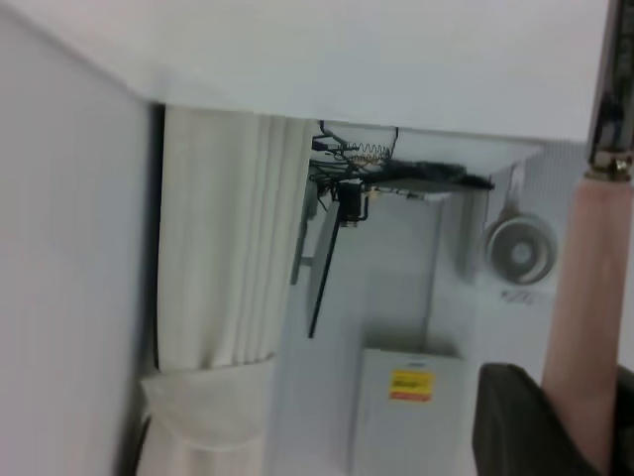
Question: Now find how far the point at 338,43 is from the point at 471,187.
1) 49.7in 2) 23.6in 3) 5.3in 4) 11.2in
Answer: 1

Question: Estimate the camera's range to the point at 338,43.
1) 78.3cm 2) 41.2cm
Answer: 2

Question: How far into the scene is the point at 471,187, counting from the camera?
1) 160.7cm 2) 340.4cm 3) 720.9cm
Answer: 1

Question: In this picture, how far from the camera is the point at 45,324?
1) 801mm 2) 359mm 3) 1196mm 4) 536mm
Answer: 4

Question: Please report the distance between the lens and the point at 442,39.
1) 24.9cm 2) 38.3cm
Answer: 2

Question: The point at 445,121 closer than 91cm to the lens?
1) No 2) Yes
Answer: 2

